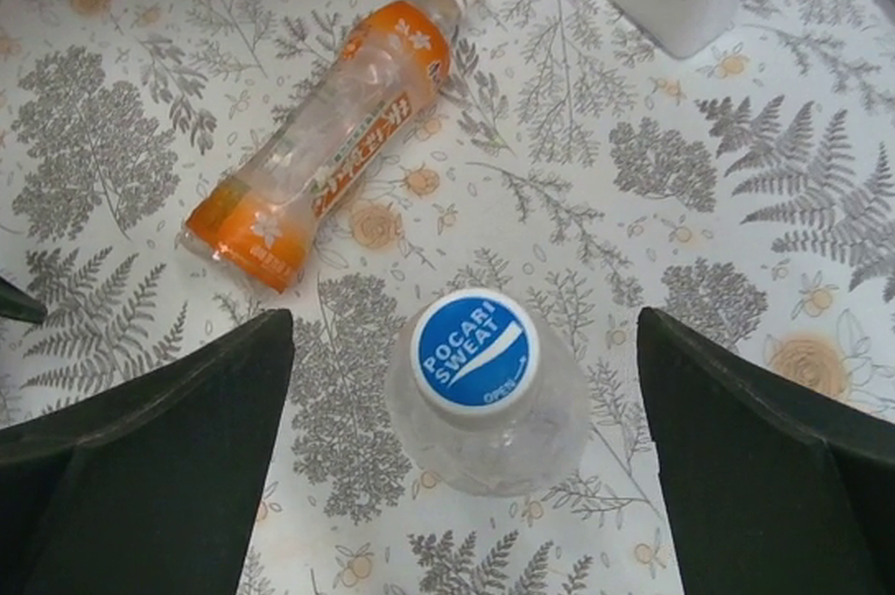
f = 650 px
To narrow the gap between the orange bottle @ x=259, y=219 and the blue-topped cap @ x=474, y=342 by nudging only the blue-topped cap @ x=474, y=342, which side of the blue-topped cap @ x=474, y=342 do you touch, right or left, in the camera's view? Right
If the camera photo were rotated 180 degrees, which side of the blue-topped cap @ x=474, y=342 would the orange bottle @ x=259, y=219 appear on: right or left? Right
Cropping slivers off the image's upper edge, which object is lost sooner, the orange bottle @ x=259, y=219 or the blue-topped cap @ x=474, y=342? The orange bottle
